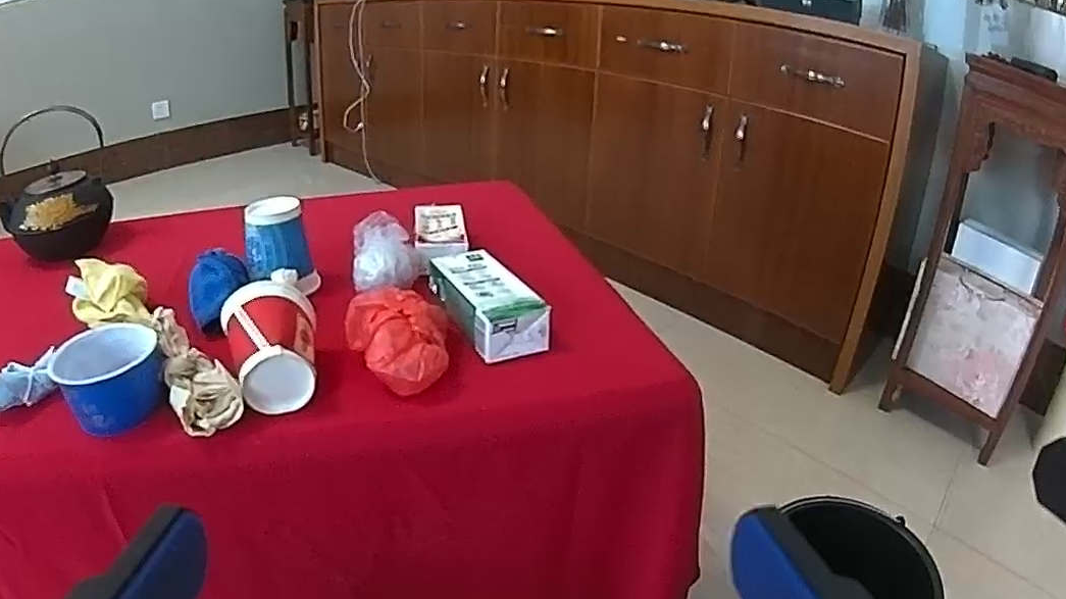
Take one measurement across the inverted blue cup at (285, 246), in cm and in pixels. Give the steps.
Actual span ≈ 5.9 cm
Edges: (246, 257), (308, 241)
Span in pixels = sqrt((308 - 246)^2 + (257 - 241)^2) = 64 px
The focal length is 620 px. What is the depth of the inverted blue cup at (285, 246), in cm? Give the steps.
Distance = focal length * actual span / span in pixels = 620 * 5.9 / 64 = 57.2 cm
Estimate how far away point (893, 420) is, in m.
1.110
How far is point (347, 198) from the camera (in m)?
0.826
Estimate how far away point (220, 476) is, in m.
0.394
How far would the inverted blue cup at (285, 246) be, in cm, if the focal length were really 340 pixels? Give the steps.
Distance = focal length * actual span / span in pixels = 340 * 5.9 / 64 = 31.3 cm
